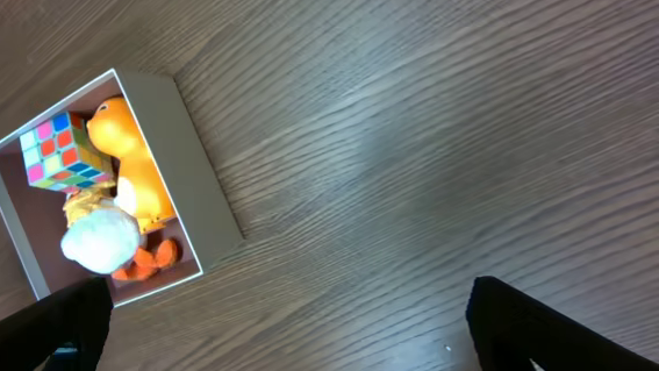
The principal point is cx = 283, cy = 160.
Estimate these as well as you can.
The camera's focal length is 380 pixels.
Q: camera frame is x right, y down, z forward. where is the orange toy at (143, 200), in m?
A: (-0.130, 0.037, 0.349)
